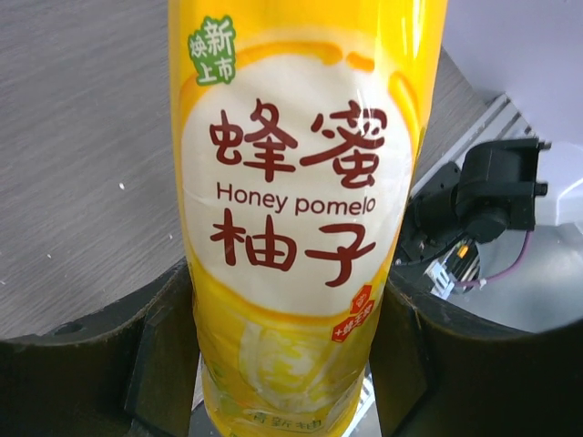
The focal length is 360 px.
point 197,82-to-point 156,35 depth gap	0.297 m
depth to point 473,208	0.337 m
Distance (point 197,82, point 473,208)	0.328 m
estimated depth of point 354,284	0.086 m
